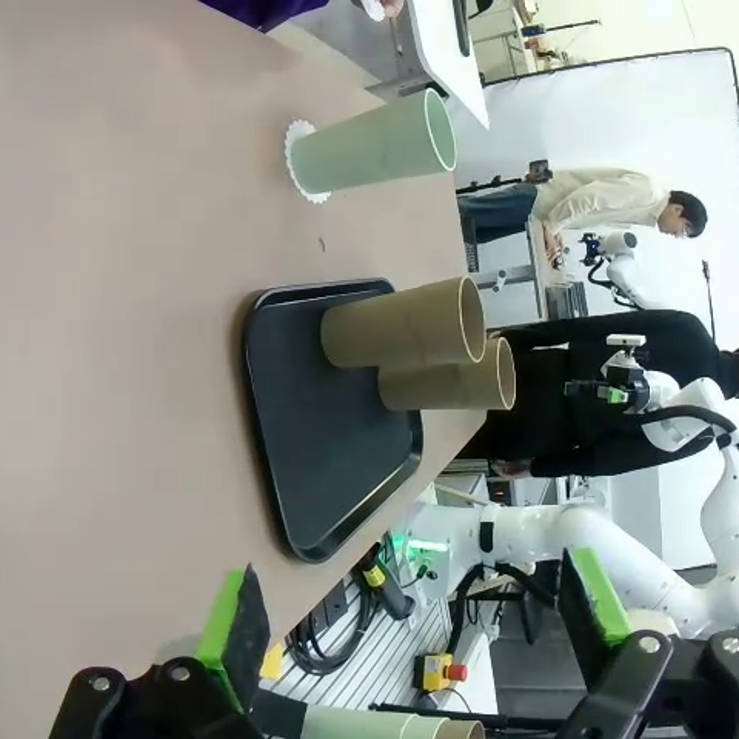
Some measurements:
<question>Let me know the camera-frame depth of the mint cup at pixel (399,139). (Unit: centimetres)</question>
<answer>50.0 centimetres</answer>
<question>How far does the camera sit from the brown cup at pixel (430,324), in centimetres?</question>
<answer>51.9 centimetres</answer>
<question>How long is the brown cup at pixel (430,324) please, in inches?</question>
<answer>6.7 inches</answer>
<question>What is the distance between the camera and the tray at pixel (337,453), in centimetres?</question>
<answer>58.6 centimetres</answer>
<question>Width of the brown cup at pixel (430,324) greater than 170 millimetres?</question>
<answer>no</answer>
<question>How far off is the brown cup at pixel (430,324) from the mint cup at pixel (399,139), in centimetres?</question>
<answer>18.1 centimetres</answer>
